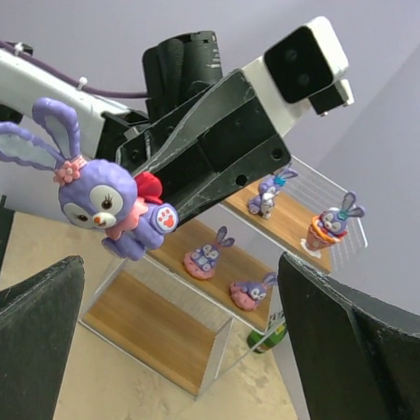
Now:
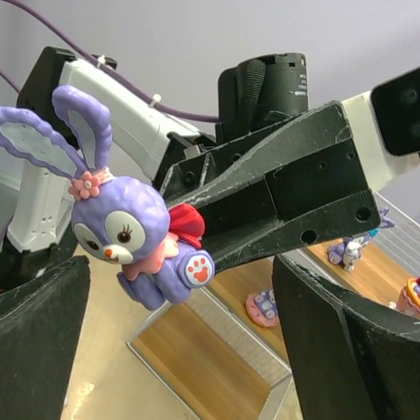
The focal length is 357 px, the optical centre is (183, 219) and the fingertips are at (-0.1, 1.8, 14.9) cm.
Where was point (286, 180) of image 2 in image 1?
[214, 139]
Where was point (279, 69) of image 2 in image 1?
[195, 45]
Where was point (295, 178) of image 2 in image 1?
[220, 136]
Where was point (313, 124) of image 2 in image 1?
[225, 90]
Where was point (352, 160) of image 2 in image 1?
[260, 113]
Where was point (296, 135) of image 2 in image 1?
[214, 101]
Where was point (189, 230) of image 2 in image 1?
[151, 192]
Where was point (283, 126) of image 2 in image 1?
[202, 97]
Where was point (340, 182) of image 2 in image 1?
[255, 133]
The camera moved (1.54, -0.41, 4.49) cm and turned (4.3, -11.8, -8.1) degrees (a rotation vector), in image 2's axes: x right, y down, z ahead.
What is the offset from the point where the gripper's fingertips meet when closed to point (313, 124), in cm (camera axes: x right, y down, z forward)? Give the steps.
Match in image 1: (225, 90)
Lens distortion: small
Without the rotation = (225, 90) rotated by (-4.3, 11.8, 8.1) degrees = (317, 126)
Parallax in x = 317 - 313 = 4 px, too small to triangulate
Depth by eye ≈ 17.8 cm
Right of the camera = (x - centre x) × depth / focal length = (313 - 183) × 17.8 / 357 = 6.5 cm
Down from the camera = (y - centre y) × depth / focal length = (124 - 219) × 17.8 / 357 = -4.7 cm
Offset = (right, down, depth) - fingertips = (6.5, -4.7, 17.8) - (-0.1, 1.8, 14.9) = (6.6, -6.5, 2.9) cm
If I closed now, would that point be between the fingertips? no
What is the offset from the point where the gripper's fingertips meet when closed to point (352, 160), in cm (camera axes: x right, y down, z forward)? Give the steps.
Match in image 1: (260, 113)
Lens distortion: small
Without the rotation = (260, 113) rotated by (-4.3, 11.8, 8.1) degrees = (353, 153)
Parallax in y = 153 - 160 = -7 px, too small to triangulate
Depth by eye ≈ 18.9 cm
Right of the camera ≈ 9.1 cm
Down from the camera ≈ -3.2 cm
Offset = (right, down, depth) - fingertips = (9.1, -3.2, 18.9) - (-0.1, 1.8, 14.9) = (9.2, -5.0, 4.0) cm
If I closed now, would that point be between the fingertips? no
